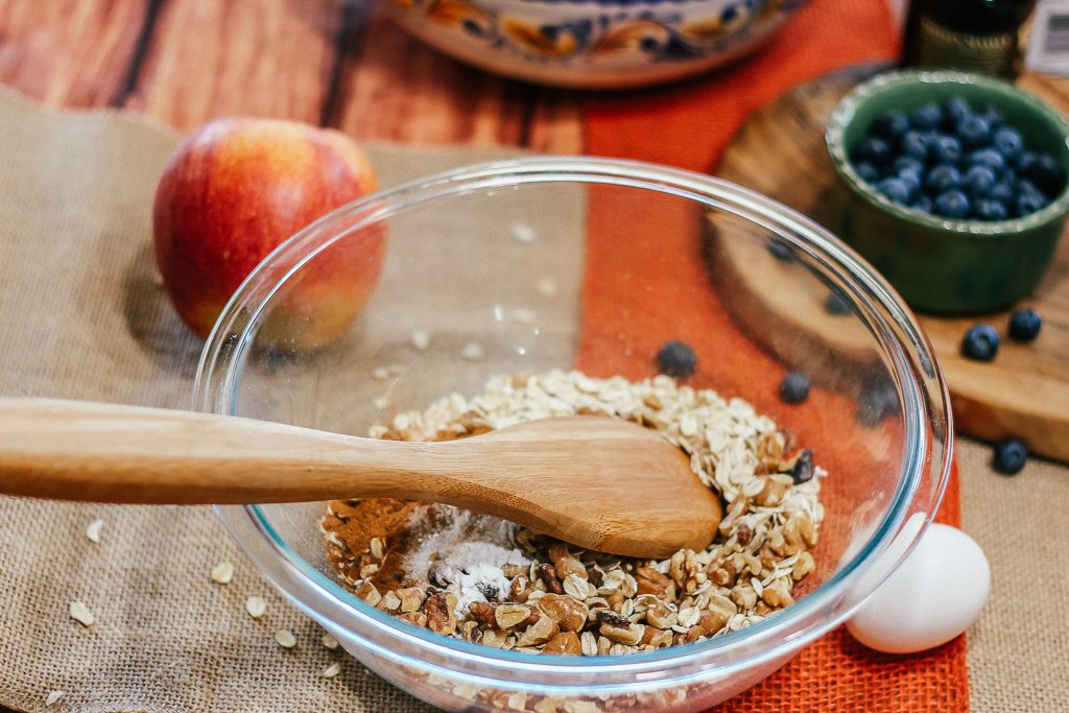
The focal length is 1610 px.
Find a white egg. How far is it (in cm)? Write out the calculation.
Location: (927, 594)
Edge pixels: (866, 646), (980, 548)
Apparent span = √((980 - 866)² + (646 - 548)²) = 150 px
Real span ≈ 4.7 cm
Distance = focal length × real span / apparent span = 1610 × 4.7 / 150 = 50.4 cm
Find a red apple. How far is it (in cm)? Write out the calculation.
Location: (256, 217)
Edge pixels: (174, 155), (364, 301)
Apparent span = √((364 - 174)² + (301 - 155)²) = 240 px
Real span ≈ 8.6 cm
Distance = focal length × real span / apparent span = 1610 × 8.6 / 240 = 57.7 cm
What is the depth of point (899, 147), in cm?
63.5
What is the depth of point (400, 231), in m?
0.57
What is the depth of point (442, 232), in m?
0.58
